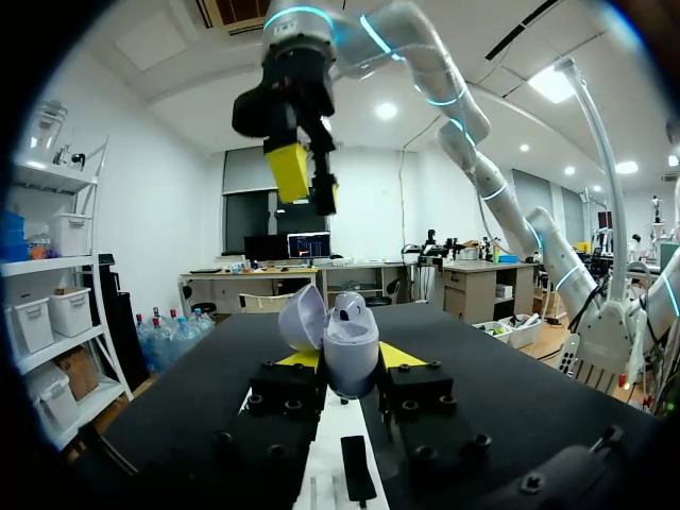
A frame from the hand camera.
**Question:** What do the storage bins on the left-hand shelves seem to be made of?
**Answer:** Mostly plastic

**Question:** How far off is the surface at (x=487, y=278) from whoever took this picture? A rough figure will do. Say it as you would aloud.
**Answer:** one hundred seventy-two centimetres

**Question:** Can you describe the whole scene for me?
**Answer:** A wide-angle view shows a bright, white-walled workroom with a large black table in the middle and a gripper in the foreground holding a small pale case with its lid open. A white robot arm with glowing blue rings stretches across the upper right, its own gripper tipped with yellow pads. Around the room there are shelves with storage bins on the left, large bottles on the floor, and desks with monitors at the back.

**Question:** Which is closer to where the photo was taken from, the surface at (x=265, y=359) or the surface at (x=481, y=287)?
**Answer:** the surface at (x=265, y=359)

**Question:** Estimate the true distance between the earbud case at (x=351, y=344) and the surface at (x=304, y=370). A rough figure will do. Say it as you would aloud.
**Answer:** two centimetres

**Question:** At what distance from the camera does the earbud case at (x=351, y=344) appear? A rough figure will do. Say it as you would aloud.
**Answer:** nine centimetres

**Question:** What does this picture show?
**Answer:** A gripper holds an open, pale earbud case over a dark tabletop in a lab-like room, with a white robot arm reaching overhead.

